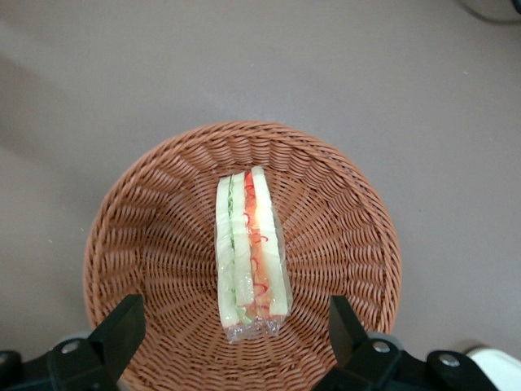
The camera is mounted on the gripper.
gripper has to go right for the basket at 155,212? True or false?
False.

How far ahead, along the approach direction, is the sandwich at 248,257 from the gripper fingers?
0.075 m.

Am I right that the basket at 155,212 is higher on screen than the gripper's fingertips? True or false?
True.

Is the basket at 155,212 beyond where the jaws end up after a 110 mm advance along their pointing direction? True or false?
True.

